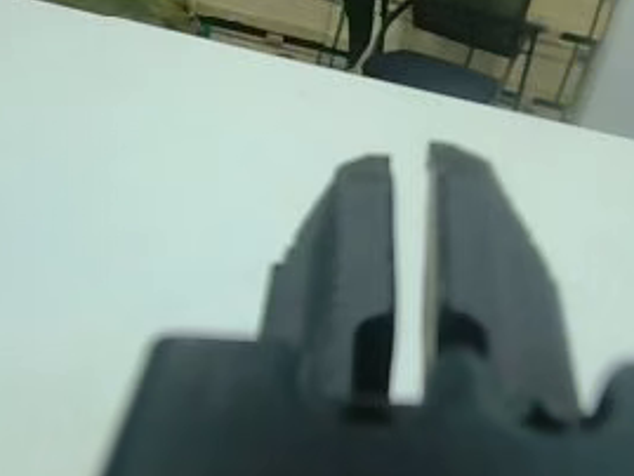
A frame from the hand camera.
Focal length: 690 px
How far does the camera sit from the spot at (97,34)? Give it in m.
roughly 0.62 metres
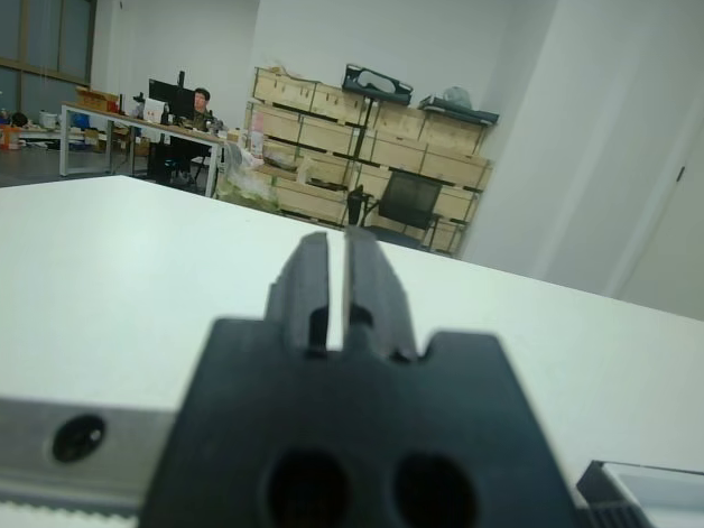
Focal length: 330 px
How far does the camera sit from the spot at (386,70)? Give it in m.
roughly 2.98 metres
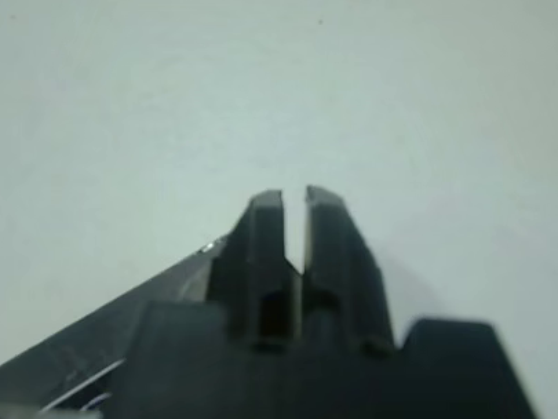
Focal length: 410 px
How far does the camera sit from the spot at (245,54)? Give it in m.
roughly 0.19 metres
